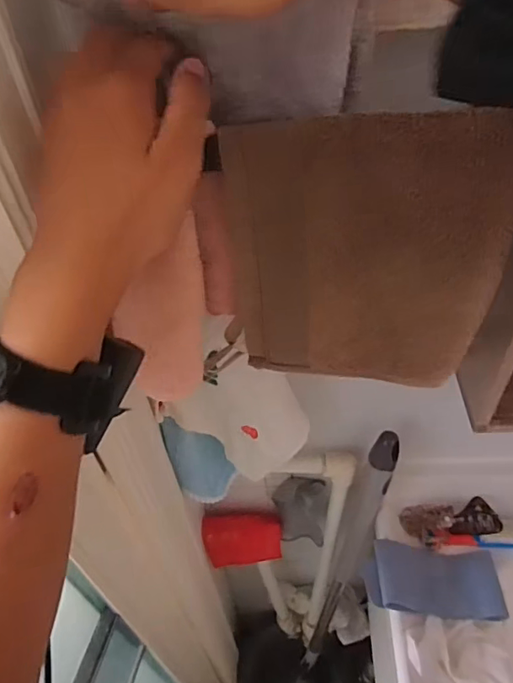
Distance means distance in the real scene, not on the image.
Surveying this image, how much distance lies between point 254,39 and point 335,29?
0.141 ft

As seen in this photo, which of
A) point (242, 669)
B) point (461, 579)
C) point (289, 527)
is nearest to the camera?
point (461, 579)

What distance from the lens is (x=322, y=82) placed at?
0.295 metres

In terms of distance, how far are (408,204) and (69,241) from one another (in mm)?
184

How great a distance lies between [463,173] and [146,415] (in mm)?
350

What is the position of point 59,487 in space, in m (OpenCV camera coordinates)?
(-0.097, 0.073, 0.247)

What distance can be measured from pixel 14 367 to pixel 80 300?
0.041m

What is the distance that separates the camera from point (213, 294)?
0.367 metres

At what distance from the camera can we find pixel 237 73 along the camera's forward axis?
0.300 meters

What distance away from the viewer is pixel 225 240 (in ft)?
1.067

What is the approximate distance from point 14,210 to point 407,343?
255 millimetres

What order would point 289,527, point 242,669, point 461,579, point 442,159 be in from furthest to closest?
point 242,669, point 289,527, point 461,579, point 442,159

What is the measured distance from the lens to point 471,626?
0.639m

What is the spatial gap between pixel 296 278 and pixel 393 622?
515 mm

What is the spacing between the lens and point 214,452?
639mm

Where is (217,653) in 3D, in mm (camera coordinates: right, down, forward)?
(-81, 650, 1004)

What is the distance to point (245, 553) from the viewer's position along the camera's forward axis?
0.840m

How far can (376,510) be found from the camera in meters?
0.721

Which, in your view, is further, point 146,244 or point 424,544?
point 424,544

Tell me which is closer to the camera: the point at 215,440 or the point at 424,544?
the point at 215,440

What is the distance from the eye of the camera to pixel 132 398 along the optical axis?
48.5 centimetres

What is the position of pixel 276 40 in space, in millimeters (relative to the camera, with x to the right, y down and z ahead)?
(11, -159, 289)

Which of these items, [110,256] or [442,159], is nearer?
[110,256]
